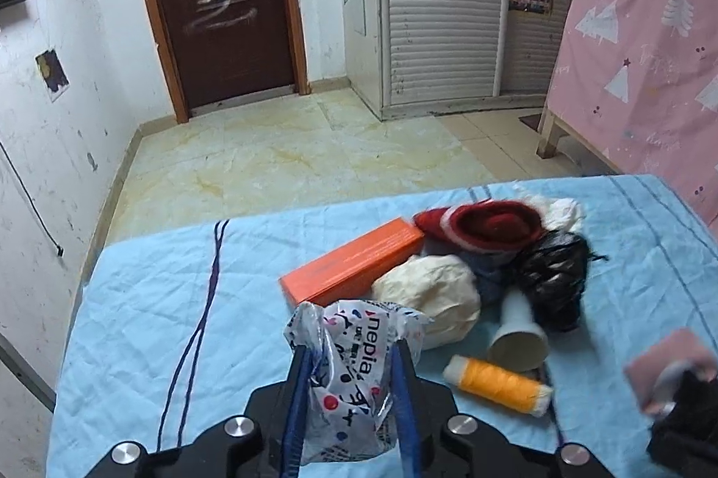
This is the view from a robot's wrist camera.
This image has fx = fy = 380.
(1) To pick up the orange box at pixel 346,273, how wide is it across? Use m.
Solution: The orange box at pixel 346,273 has a width of 0.031 meters.
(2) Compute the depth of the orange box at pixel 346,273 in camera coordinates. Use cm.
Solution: From the lens, the orange box at pixel 346,273 is about 21.4 centimeters away.
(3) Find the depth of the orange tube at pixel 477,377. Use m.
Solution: The estimated depth of the orange tube at pixel 477,377 from the camera is 0.177 meters.
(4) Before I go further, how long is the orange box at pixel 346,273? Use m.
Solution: Along its longest axis, the orange box at pixel 346,273 measures 0.090 meters.
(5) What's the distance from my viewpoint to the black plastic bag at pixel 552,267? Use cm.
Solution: Along the camera's viewing axis, the black plastic bag at pixel 552,267 is 18.4 centimeters out.
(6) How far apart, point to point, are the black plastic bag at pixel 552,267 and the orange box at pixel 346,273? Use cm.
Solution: distance from the black plastic bag at pixel 552,267 to the orange box at pixel 346,273 is roughly 11.7 centimeters
